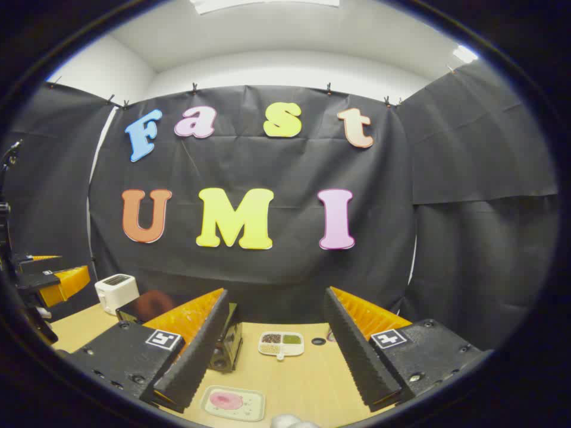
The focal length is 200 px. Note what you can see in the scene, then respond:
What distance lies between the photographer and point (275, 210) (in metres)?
0.823

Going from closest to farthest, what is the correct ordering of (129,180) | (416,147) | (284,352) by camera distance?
(284,352) → (129,180) → (416,147)

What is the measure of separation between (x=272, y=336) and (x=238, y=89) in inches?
55.12

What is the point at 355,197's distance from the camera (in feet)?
2.708

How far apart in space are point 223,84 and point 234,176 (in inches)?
29.82

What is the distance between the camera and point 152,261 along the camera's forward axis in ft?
2.171

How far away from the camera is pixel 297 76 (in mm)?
920

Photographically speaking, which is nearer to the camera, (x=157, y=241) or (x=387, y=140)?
(x=157, y=241)

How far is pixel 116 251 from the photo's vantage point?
63.3 centimetres

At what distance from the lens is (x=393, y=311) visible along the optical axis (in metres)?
0.781

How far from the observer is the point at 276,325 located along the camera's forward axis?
0.673 metres

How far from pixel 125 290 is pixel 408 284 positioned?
4.453 ft

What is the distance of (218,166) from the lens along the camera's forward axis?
0.824 m

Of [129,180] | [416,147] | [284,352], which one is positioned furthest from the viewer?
[416,147]

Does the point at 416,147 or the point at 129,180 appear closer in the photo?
the point at 129,180

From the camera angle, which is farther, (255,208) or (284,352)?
(255,208)

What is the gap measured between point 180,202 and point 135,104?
738 millimetres

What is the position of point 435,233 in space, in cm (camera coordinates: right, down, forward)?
(69.1, 9.3, 66.4)

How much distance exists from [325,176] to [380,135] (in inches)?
17.82

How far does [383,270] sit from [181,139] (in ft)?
4.070

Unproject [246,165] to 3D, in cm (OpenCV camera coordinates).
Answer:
(-17.6, -25.3, 83.5)

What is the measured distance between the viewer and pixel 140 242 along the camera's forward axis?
2.232 ft

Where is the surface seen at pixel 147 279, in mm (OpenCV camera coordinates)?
(-611, 328, 634)
